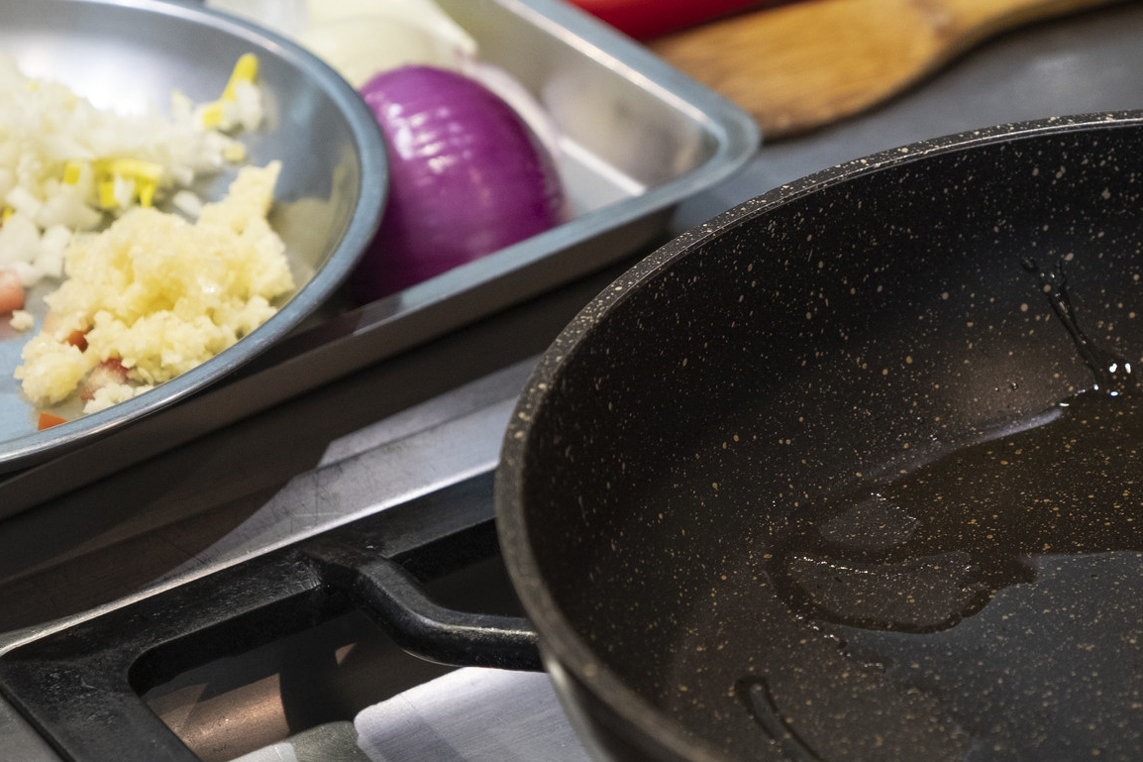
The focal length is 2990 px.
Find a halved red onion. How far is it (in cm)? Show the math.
Position in the image: (453, 178)
Edges: (442, 272), (461, 75)
Span in pixels = √((461 - 442)² + (272 - 75)²) = 198 px
Real span ≈ 5.5 cm
Depth = focal length × real span / span in pixels = 2990 × 5.5 / 198 = 83.1 cm
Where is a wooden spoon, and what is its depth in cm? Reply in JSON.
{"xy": [969, 14], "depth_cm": 91.9}
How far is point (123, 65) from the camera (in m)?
0.89
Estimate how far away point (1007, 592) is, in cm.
67.2
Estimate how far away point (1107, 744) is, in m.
0.63
